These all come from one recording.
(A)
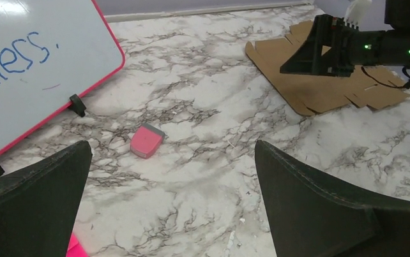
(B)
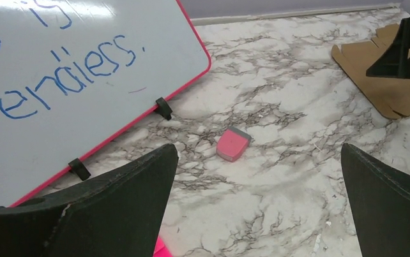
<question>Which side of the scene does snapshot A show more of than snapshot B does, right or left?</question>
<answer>right</answer>
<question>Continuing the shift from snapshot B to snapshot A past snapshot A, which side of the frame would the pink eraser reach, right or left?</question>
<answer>left</answer>
